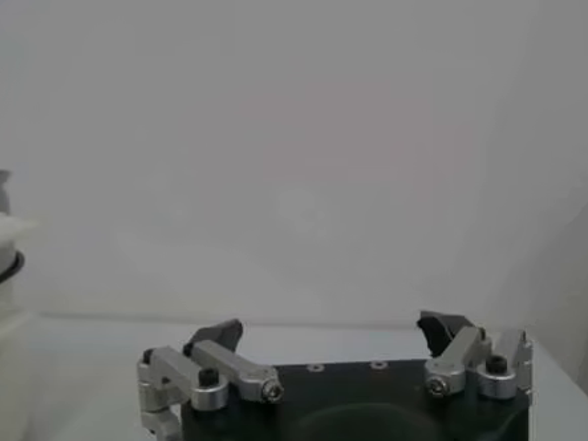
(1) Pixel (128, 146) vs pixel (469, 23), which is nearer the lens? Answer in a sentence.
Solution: Between pixel (128, 146) and pixel (469, 23), the lens is nearest to pixel (469, 23).
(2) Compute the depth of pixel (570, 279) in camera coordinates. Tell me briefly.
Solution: The image puts pixel (570, 279) at a depth of 0.531m.
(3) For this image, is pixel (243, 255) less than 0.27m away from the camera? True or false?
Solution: false
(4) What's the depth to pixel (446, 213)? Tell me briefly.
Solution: The range from the camera to pixel (446, 213) is 0.536m.
